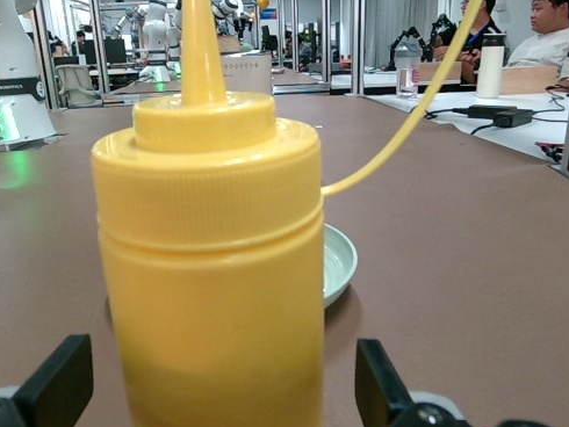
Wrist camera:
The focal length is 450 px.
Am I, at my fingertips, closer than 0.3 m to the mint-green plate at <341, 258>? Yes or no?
yes
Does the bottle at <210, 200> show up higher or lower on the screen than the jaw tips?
higher
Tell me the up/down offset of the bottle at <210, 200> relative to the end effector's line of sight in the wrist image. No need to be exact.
0.06 m up
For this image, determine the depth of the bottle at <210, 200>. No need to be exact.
0.10 m
